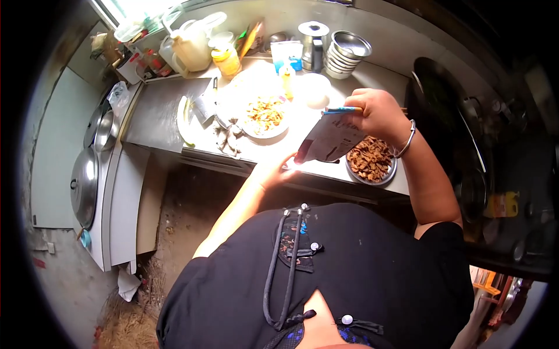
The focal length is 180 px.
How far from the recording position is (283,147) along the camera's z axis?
0.647 metres

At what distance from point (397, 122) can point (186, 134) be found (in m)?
0.756

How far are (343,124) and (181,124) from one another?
69.8 cm

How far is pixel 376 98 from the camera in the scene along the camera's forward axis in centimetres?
22.8

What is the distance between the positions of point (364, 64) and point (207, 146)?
0.851 m

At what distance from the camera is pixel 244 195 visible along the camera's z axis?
1.274 ft

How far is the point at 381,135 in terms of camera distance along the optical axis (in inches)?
9.86

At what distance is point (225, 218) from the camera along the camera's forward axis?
353 mm

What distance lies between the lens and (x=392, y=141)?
24.5 cm

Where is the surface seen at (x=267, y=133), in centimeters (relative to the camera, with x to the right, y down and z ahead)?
(-9.5, -16.6, 62.1)

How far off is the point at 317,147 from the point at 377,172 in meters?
0.323

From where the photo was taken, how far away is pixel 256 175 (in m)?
0.433

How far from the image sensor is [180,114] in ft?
2.173

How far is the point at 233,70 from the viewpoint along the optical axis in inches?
25.39

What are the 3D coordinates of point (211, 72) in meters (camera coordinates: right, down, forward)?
(-0.404, -0.531, 0.699)

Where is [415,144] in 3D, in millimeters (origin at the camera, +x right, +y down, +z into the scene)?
(189, -56, 227)
